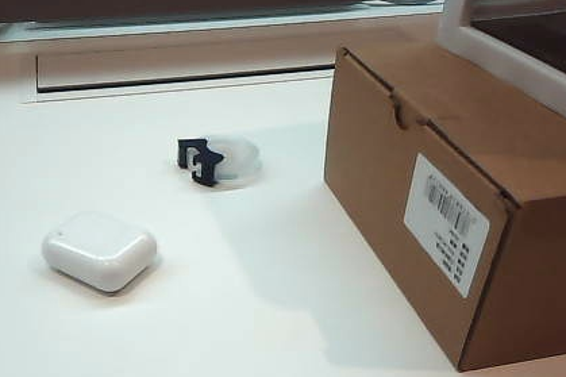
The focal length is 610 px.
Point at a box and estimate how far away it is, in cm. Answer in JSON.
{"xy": [497, 211], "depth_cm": 23.6}
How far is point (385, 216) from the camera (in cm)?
32.8
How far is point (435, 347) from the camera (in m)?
0.290
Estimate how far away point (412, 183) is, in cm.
29.5
